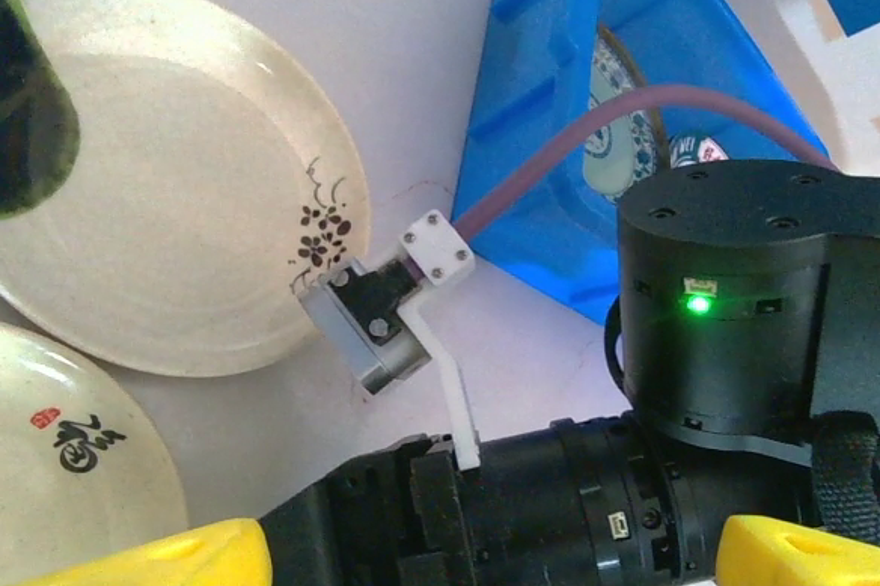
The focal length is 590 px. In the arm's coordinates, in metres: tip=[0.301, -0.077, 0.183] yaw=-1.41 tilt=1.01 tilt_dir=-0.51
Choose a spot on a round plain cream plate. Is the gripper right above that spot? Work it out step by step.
Round plain cream plate: at (92, 490)
Where the gripper would land: (169, 521)
Error right in the image ≈ -0.024 m
Error up in the image ≈ 0.010 m
Image right, in the arm's axes = (cos(yaw), sin(yaw)) = (cos(-1.41), sin(-1.41)) = (0.160, -0.987)
Image up, in the arm's axes = (-sin(yaw), cos(yaw)) = (0.987, 0.160)
Move = error right × image right + error up × image up = -0.024 × (0.160, -0.987) + 0.010 × (0.987, 0.160) = (0.006, 0.025) m
Goal = tip + move = (0.301, -0.077) + (0.006, 0.025) = (0.307, -0.052) m
Distance to move = √(0.006² + 0.025²) = 0.026 m
Lined up (within 0.02 m)? 0.026 ≥ 0.02, so no
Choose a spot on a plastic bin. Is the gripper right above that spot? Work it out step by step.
Plastic bin: at (668, 15)
Where the gripper would land: (169, 521)
Error right in the image ≈ 0.261 m
Error up in the image ≈ 0.331 m
Image right, in the arm's axes = (cos(yaw), sin(yaw)) = (cos(-1.41), sin(-1.41)) = (0.160, -0.987)
Image up, in the arm's axes = (-sin(yaw), cos(yaw)) = (0.987, 0.160)
Move = error right × image right + error up × image up = 0.261 × (0.160, -0.987) + 0.331 × (0.987, 0.160) = (0.368, -0.205) m
Goal = tip + move = (0.301, -0.077) + (0.368, -0.205) = (0.669, -0.282) m
Distance to move = √(0.368² + (-0.205)²) = 0.421 m
Lined up (within 0.02 m)? 0.421 ≥ 0.02, so no
